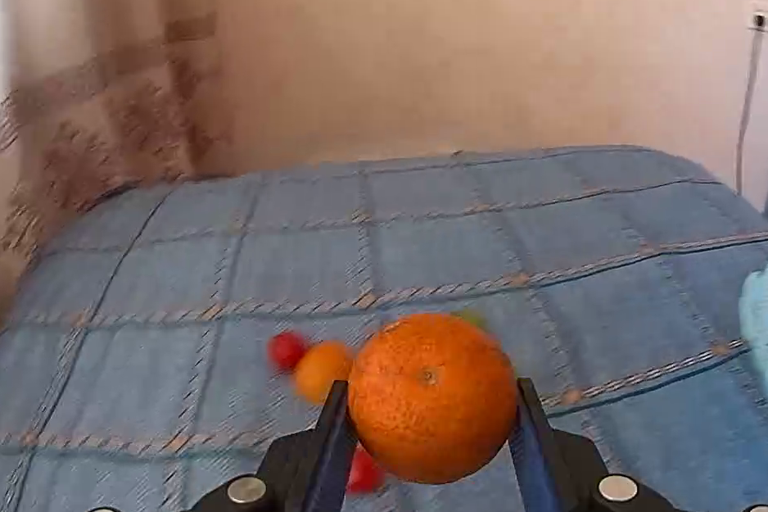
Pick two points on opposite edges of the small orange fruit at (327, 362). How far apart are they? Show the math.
Physical span: about 4.1 cm
Edges: (299, 393), (345, 345)
Span in the image = sqrt((345 - 299)^2 + (393 - 345)^2) = 66 px
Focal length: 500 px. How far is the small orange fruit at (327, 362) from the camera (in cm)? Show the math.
Distance = focal length * physical span / span in the image = 500 * 4.1 / 66 = 31.1 cm
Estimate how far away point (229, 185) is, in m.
0.577
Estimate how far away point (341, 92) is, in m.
1.173
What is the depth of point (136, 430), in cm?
27.1
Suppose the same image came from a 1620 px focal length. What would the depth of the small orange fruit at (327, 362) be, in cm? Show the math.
Distance = focal length * physical span / span in the image = 1620 * 4.1 / 66 = 100.6 cm
